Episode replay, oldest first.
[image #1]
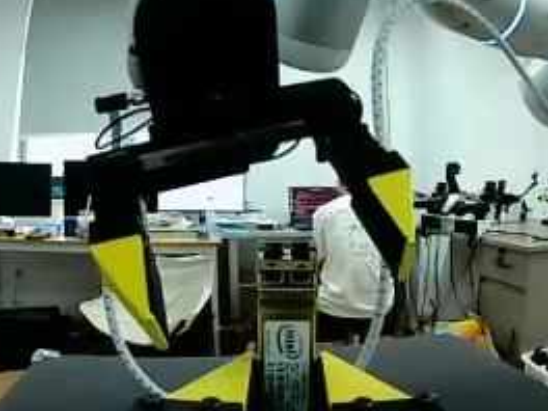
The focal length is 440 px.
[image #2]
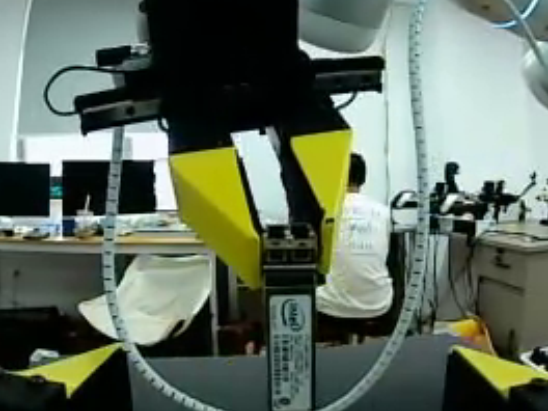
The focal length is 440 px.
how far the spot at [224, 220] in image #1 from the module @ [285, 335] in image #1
About 2.60 m.
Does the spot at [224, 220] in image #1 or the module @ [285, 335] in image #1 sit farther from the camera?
The spot at [224, 220] in image #1.
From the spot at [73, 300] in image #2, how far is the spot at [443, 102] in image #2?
About 3.08 m.
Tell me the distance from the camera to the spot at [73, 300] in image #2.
About 2.74 m.
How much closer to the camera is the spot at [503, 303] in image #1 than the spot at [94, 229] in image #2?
0.52 m.
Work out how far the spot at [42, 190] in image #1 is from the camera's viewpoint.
About 2.60 m.
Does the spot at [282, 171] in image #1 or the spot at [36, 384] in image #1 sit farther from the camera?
The spot at [282, 171] in image #1.
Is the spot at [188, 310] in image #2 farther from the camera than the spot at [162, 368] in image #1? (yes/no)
Yes.
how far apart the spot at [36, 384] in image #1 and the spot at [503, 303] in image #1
About 1.98 m.
